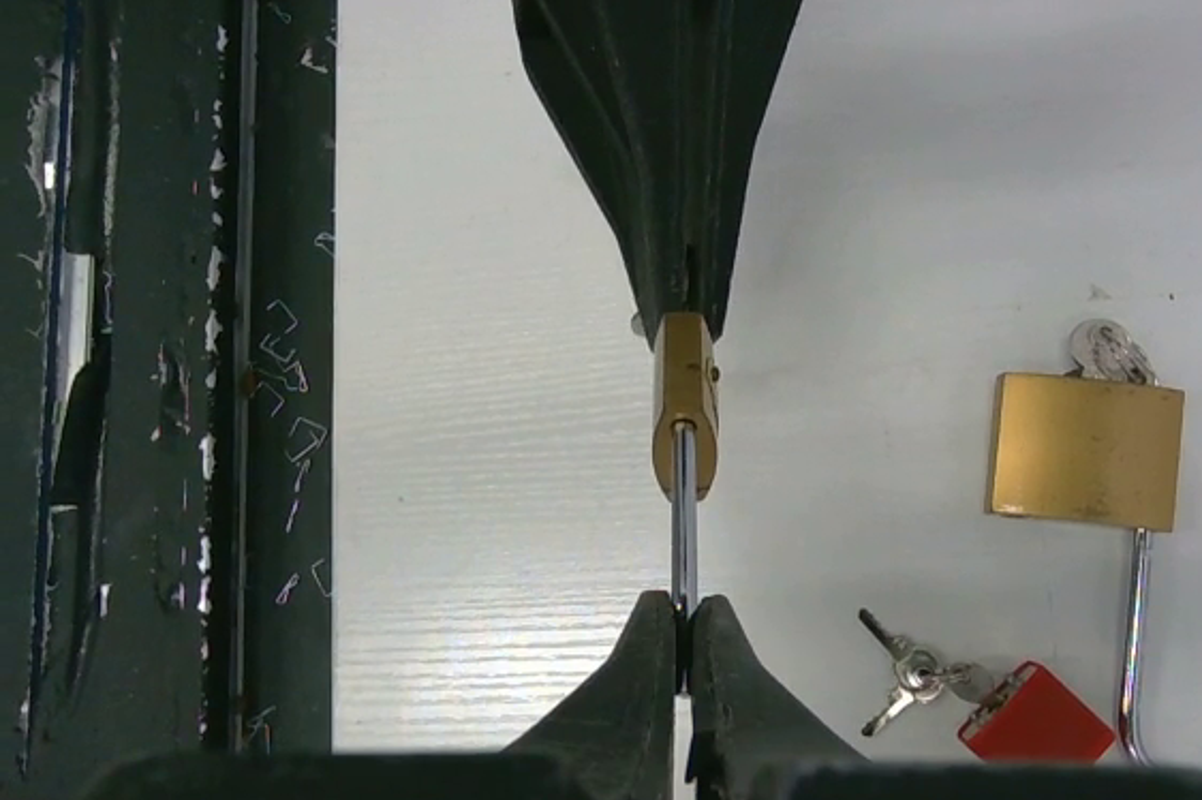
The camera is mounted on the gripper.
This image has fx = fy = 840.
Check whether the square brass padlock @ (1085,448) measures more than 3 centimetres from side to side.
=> Yes
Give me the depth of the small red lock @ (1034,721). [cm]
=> 24.6 centimetres
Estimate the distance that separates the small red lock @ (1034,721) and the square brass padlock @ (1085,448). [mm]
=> 85 millimetres
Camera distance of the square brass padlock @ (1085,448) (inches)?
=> 10.1 inches
